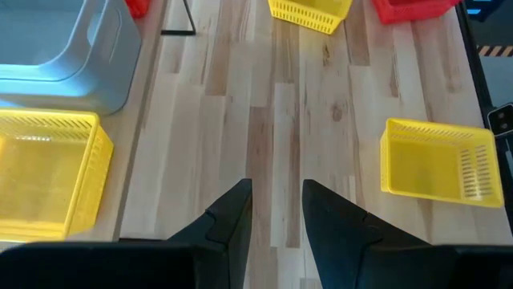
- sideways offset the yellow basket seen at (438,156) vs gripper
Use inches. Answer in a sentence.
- To line the gripper up with the yellow basket seen at (438,156), it needs to move 11.3 in right.
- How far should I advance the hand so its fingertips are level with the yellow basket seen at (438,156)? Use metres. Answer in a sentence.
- In the pointing direction, the distance still to close between the jaws and the yellow basket seen at (438,156) is 0.298 m.
